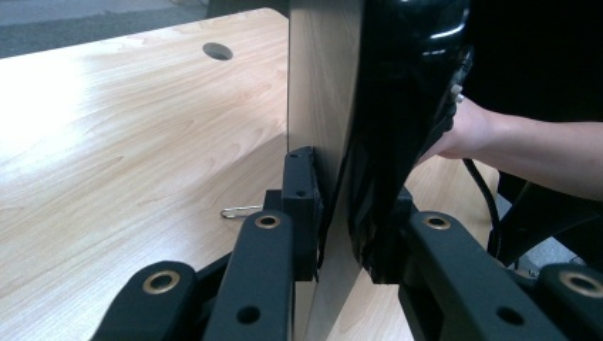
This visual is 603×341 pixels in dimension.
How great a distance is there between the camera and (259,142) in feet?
1.345

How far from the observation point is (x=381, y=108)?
0.180ft

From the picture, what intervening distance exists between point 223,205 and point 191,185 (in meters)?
0.042

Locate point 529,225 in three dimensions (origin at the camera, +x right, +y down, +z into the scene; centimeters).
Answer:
(35.1, 8.4, 47.1)

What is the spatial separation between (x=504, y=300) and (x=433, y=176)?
19.16 inches

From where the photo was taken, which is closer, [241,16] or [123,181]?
[123,181]

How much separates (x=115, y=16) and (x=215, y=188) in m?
1.652

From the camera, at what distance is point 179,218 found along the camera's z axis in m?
0.304

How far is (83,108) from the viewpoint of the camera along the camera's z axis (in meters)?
0.343

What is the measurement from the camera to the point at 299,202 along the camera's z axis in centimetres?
8.3

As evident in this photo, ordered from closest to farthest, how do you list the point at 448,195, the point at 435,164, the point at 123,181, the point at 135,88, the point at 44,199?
the point at 44,199 < the point at 123,181 < the point at 135,88 < the point at 448,195 < the point at 435,164

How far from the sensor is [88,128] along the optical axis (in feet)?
1.084

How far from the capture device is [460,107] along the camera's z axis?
27.9 centimetres

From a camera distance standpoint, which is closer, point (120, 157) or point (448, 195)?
point (120, 157)

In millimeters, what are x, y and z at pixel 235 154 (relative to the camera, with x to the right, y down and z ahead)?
(-82, -20, 383)

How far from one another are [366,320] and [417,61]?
311mm

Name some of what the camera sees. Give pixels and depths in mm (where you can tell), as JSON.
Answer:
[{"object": "thin board", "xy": [313, 107]}, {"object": "paper clip", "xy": [236, 212], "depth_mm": 331}]

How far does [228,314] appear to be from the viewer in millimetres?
50
